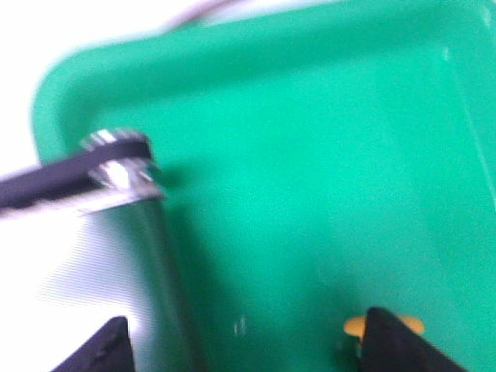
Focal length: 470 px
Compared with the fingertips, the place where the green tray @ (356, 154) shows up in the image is higher.
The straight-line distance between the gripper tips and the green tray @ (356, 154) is 0.183 m.
